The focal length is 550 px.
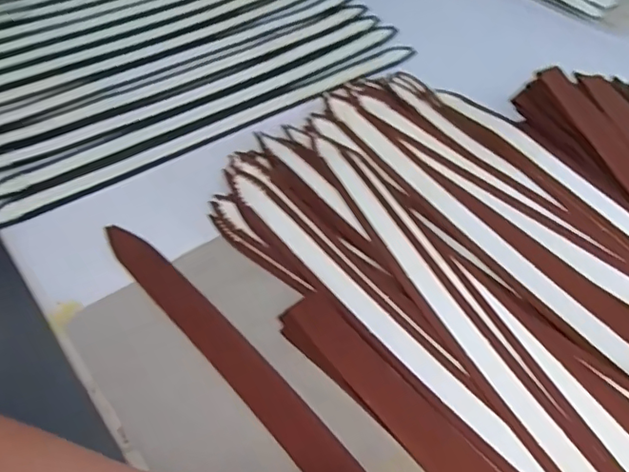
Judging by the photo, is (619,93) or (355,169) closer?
(355,169)

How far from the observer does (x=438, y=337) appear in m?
0.453

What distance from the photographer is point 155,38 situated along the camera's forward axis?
75.4 cm

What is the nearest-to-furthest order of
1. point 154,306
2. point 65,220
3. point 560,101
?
1. point 154,306
2. point 65,220
3. point 560,101

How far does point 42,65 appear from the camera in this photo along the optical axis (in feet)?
2.199

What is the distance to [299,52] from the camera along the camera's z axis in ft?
2.500

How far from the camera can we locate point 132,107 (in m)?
0.647

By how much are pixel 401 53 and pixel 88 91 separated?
42.0cm

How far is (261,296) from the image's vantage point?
490mm

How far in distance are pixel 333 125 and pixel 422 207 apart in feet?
0.452

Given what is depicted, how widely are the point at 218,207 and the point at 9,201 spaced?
0.671ft

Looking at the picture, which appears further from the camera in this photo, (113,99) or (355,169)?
(113,99)

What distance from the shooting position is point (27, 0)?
738 millimetres

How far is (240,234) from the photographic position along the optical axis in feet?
1.739

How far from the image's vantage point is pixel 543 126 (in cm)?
59.0

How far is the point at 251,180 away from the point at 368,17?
16.57 inches

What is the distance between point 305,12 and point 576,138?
451 millimetres

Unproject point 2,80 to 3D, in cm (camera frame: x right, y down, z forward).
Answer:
(-36.9, -18.4, 64.1)

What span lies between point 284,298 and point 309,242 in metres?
0.061

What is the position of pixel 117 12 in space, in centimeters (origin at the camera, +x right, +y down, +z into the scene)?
(-28.7, -32.5, 79.0)

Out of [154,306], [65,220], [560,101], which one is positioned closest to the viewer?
[154,306]

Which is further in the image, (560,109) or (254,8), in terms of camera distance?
(254,8)

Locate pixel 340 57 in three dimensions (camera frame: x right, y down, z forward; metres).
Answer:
(0.036, -0.248, 0.760)
